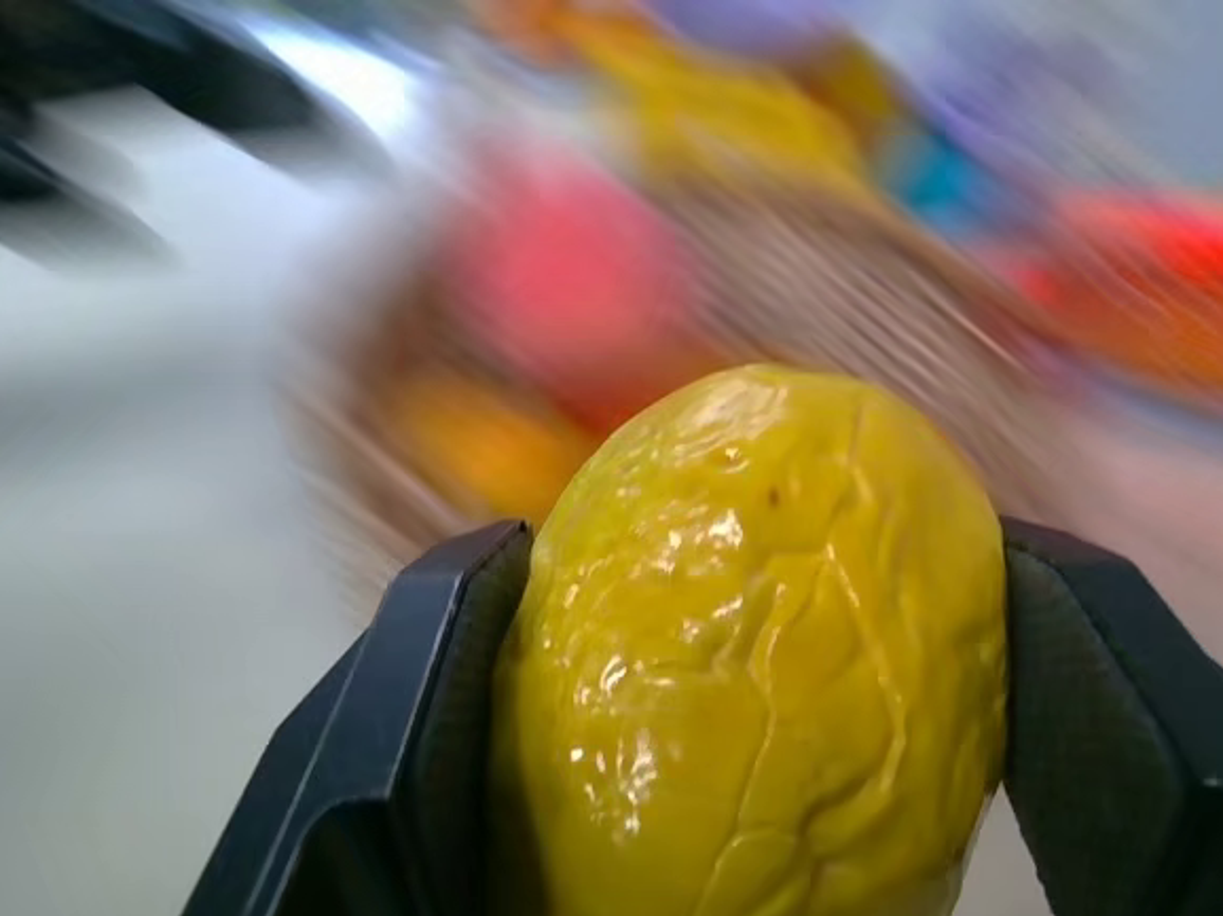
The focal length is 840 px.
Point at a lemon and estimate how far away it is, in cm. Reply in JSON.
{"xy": [747, 697], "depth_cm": 6.7}
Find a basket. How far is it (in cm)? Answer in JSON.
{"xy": [817, 280], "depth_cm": 26.5}
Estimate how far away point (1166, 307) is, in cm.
30.2
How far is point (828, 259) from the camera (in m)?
0.26
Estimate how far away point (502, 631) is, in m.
0.08
